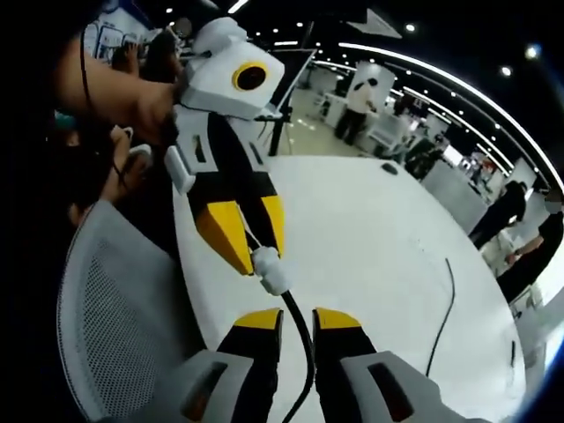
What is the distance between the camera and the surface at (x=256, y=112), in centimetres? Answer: I'd estimate 14.0cm.
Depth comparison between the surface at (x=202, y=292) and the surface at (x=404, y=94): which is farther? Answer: The surface at (x=404, y=94) is deeper.
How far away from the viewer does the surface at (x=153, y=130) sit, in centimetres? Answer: Somewhere near 12.0cm.
